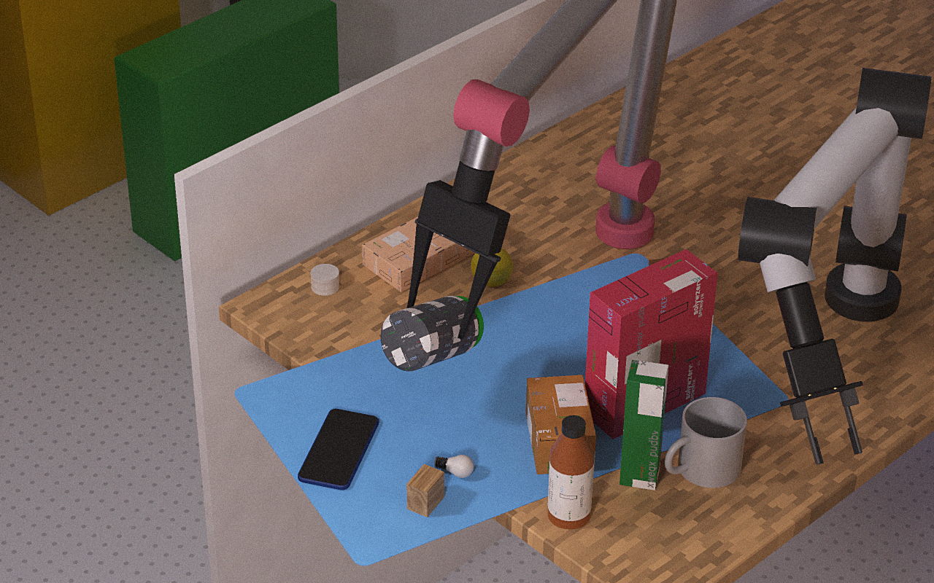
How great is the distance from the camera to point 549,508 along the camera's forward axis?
9.191ft

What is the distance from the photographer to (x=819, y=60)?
3.70 metres

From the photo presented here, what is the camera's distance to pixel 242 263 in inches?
126.99

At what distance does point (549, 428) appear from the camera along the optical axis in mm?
2853

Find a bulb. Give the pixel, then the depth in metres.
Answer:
(455,465), 2.854 metres

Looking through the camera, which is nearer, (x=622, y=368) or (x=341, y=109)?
(x=622, y=368)

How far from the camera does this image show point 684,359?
2936mm

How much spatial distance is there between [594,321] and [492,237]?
0.19m

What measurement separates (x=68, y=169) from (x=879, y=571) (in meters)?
2.04

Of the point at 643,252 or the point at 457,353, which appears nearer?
the point at 457,353

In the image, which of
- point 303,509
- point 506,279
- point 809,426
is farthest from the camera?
point 303,509

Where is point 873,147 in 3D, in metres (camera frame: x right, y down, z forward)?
(0.524, -0.186, 2.795)

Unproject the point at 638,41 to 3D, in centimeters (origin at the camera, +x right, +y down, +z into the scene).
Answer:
(24.7, -36.0, 312.0)

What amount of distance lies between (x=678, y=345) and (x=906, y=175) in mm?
715

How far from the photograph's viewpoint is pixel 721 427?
2900mm

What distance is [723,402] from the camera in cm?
287.3

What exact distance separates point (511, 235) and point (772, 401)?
52.3 centimetres

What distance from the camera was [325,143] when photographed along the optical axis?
3233mm

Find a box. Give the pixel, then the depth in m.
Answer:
(651, 331), 2.858 m
